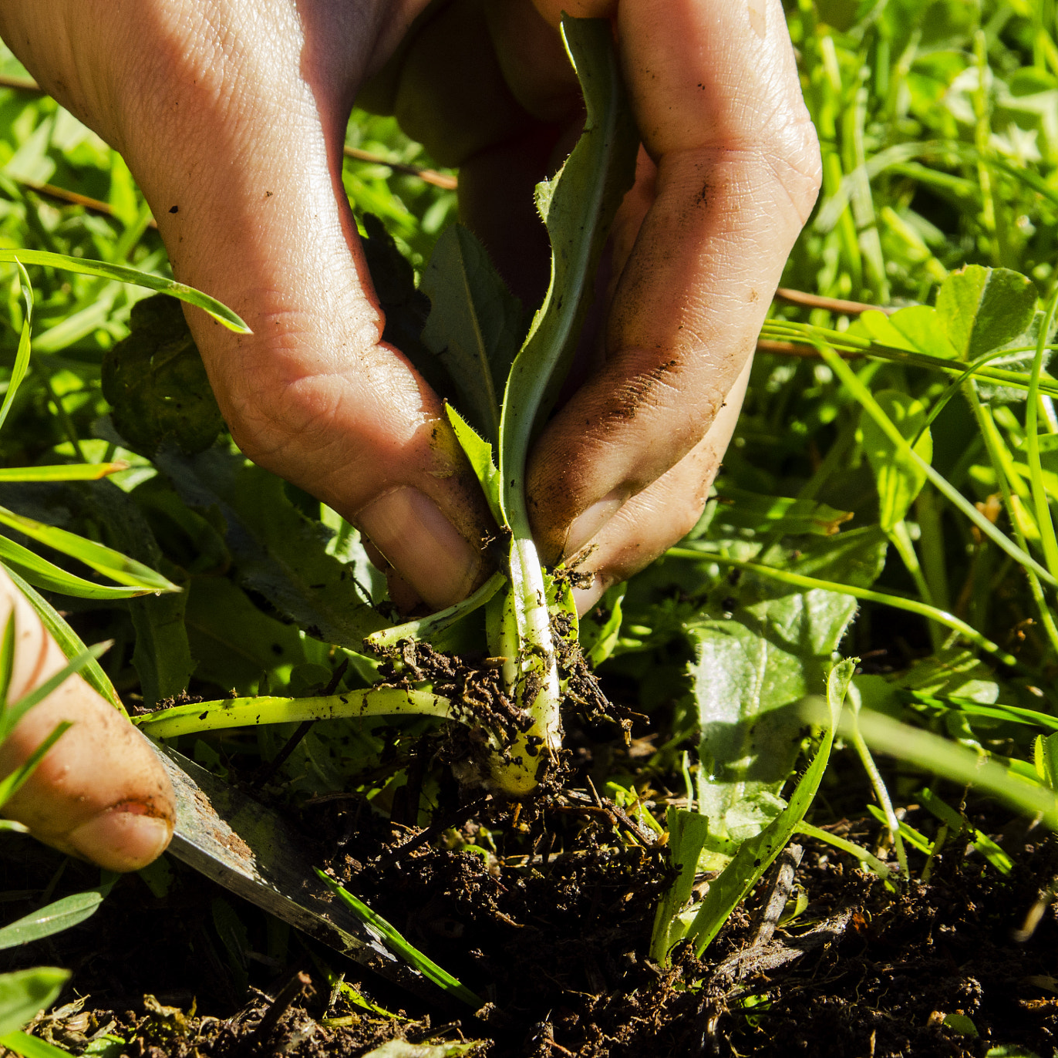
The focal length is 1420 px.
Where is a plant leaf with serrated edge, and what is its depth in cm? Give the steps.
Pixel: (574, 248)
Opposite edges: (512, 527), (611, 30)
Size in pixels = sqrt((611 - 512)**2 + (527 - 30)**2) = 507 px
True size ~ 6.1 cm
Depth = focal length * true size / size in pixels = 1420 * 6.1 / 507 = 17.1 cm
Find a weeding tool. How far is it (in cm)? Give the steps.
Pixel: (271, 869)
Opposite edges: (144, 736), (447, 1005)
Size in pixels = sqrt((447 - 144)**2 + (1005 - 736)**2) = 405 px
True size ~ 4.2 cm
Depth = focal length * true size / size in pixels = 1420 * 4.2 / 405 = 14.7 cm
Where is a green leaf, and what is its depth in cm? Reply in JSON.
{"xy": [40, 259], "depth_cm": 14.7}
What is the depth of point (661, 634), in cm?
19.2
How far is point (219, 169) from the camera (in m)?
0.155
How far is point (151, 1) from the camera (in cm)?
15.7
